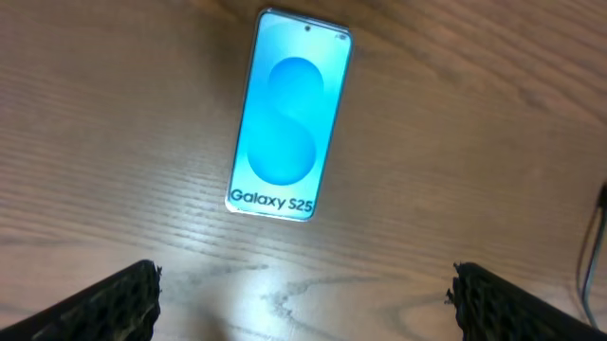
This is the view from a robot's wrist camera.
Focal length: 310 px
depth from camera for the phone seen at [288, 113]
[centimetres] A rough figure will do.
22
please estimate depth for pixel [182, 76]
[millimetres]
215
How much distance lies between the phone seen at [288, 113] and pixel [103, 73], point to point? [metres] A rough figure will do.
0.13
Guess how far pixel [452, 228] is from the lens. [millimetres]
286
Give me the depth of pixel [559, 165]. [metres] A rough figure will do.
0.29
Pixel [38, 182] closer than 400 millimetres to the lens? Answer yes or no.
yes
